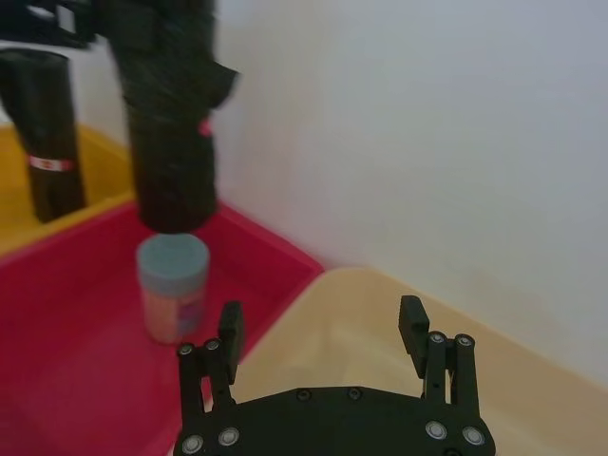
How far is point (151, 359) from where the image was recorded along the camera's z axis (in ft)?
0.927

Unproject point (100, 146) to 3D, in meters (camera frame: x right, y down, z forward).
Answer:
(-0.210, -0.083, 0.378)

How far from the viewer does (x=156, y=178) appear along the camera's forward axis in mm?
180

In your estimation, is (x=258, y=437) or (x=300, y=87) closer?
(x=258, y=437)

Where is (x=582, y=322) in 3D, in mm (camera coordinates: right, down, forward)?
(191, 65, 255)

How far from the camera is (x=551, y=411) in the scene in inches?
11.26

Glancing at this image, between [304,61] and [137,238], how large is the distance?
0.207 metres

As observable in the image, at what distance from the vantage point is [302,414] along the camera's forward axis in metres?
0.104

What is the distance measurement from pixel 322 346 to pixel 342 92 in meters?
0.208

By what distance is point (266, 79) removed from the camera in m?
0.295

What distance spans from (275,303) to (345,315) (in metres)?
0.065

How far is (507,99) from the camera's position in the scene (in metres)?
0.221

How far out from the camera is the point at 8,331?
267mm

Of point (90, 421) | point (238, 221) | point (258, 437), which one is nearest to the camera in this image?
point (258, 437)

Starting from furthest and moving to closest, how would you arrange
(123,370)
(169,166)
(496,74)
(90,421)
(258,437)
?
(123,370), (90,421), (496,74), (169,166), (258,437)

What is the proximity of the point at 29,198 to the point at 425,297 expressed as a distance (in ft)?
1.220

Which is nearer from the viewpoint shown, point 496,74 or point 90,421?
point 496,74

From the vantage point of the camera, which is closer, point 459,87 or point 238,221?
point 459,87

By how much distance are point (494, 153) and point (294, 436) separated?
0.699 feet

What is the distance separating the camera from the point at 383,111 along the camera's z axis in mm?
262

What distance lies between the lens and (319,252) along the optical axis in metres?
0.341

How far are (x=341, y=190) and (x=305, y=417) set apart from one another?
22.2 cm

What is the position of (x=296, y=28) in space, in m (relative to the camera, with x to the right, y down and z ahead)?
(-0.006, -0.143, 0.267)
